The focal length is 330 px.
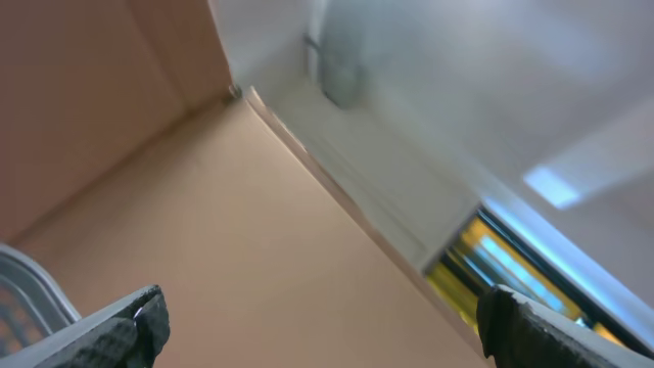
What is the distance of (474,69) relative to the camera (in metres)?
2.020

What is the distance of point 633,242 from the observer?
1.927 meters

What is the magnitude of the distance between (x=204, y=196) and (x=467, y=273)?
2223mm

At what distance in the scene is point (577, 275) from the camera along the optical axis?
2315mm

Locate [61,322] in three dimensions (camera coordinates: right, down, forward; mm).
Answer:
(-357, 184, 439)

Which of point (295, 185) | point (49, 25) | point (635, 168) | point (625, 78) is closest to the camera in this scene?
point (49, 25)

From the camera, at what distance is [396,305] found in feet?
2.672

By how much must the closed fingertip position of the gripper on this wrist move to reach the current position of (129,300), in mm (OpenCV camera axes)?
(-48, -6, -15)

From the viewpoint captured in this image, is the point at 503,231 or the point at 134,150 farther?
the point at 503,231

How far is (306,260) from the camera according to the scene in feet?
2.705

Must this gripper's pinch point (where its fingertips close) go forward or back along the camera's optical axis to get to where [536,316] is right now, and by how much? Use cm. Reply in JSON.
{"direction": "back", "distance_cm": 2.1}

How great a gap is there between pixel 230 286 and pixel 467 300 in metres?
2.155

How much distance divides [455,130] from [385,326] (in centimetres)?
192.0

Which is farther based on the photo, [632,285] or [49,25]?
[632,285]

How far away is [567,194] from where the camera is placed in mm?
2037

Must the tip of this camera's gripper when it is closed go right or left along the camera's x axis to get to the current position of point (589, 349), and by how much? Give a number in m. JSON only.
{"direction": "right", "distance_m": 0.049}

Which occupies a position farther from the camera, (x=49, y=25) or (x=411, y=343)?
(x=411, y=343)

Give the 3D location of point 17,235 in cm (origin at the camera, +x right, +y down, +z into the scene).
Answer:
(-62.3, 10.2, 65.8)

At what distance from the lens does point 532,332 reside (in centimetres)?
7.5

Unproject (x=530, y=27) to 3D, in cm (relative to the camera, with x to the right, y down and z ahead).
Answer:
(103.1, -80.4, 167.5)

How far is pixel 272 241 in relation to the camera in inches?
32.64

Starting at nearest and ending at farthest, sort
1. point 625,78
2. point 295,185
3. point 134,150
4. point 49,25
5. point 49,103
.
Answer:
point 49,25
point 49,103
point 134,150
point 295,185
point 625,78

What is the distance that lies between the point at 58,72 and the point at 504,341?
0.673 m

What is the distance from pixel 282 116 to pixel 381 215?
117.3 centimetres

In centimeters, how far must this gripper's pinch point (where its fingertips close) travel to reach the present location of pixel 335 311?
74.8

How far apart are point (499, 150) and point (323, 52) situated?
1537 millimetres

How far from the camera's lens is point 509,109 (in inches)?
79.21
